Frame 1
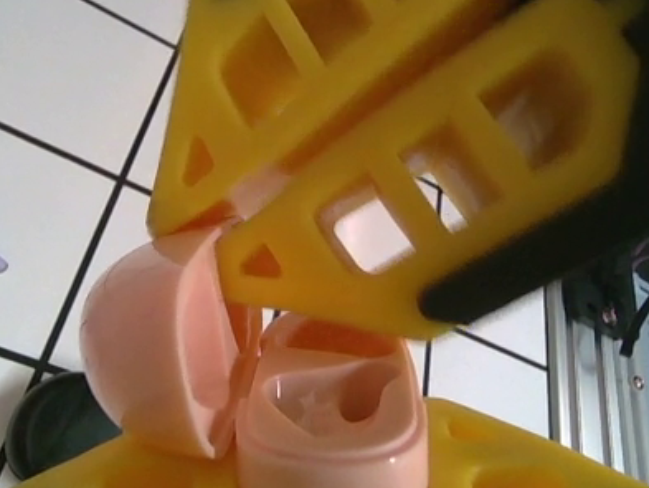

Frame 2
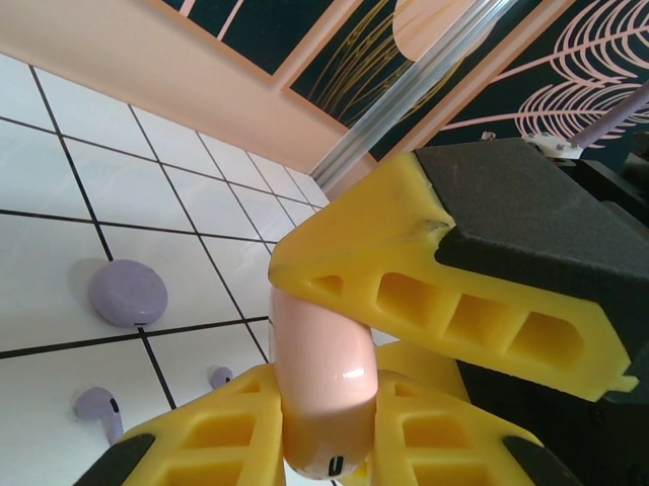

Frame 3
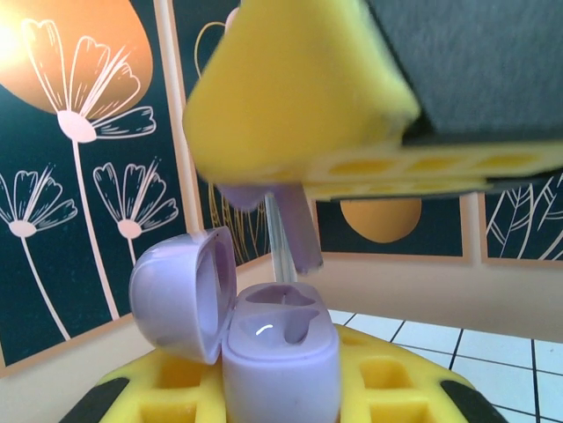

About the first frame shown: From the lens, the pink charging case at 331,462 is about 6 centimetres away.
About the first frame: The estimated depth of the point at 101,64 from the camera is 35 centimetres.
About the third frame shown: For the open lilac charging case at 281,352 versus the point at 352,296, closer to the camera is the open lilac charging case at 281,352.
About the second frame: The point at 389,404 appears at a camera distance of 7 centimetres.
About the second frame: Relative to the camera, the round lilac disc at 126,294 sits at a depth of 25 centimetres.
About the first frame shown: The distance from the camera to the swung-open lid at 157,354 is 6 centimetres.
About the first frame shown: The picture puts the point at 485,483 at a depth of 7 centimetres.
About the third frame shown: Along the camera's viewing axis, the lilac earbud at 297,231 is 7 centimetres out.
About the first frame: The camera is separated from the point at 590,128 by 6 centimetres.
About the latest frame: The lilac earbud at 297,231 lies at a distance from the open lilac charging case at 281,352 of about 2 centimetres.
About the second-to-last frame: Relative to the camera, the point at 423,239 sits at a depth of 6 centimetres.
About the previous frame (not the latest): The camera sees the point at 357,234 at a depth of 7 centimetres.
